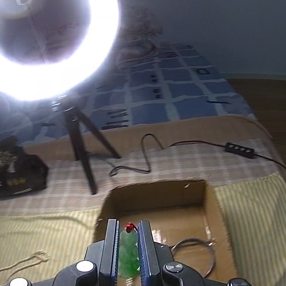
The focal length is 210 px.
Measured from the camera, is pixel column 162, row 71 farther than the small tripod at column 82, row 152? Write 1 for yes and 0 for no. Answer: 1
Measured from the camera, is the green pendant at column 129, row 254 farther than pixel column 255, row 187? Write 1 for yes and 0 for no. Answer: 0
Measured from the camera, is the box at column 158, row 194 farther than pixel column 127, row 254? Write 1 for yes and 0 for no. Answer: 1
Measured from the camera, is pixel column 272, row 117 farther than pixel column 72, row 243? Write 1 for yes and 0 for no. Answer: 1
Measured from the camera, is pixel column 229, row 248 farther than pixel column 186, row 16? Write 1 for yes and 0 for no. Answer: 0
